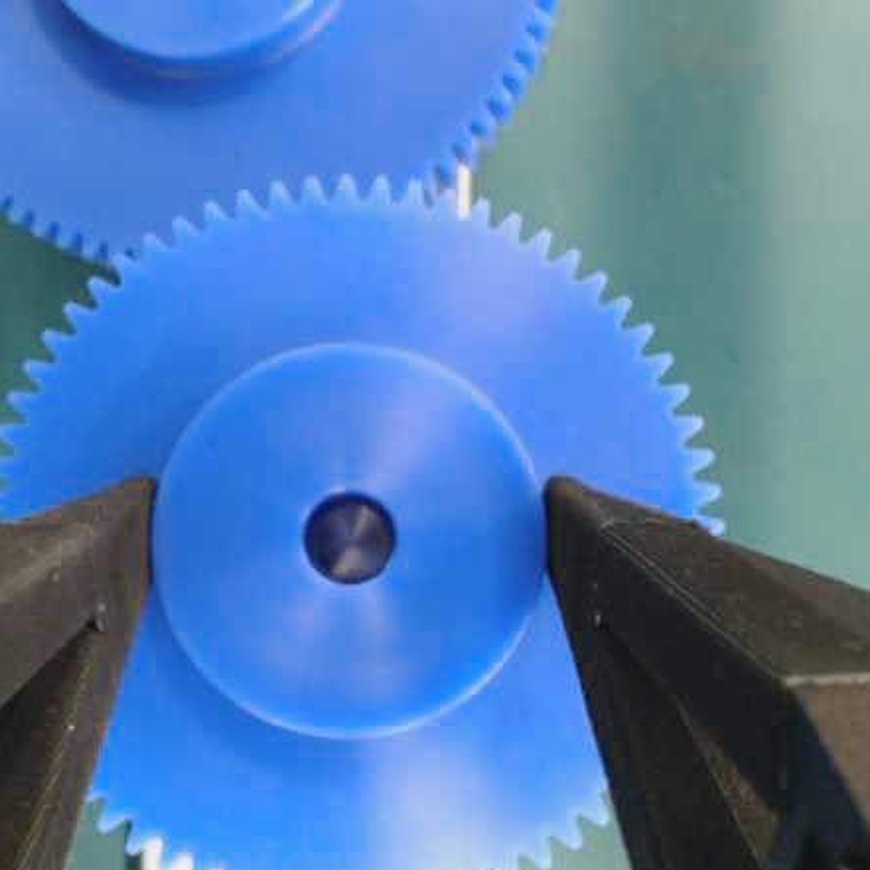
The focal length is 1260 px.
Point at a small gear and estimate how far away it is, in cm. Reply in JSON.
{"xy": [350, 373], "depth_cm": 15.8}
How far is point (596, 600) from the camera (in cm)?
13.7
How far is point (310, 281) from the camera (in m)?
0.165
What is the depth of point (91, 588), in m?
0.133
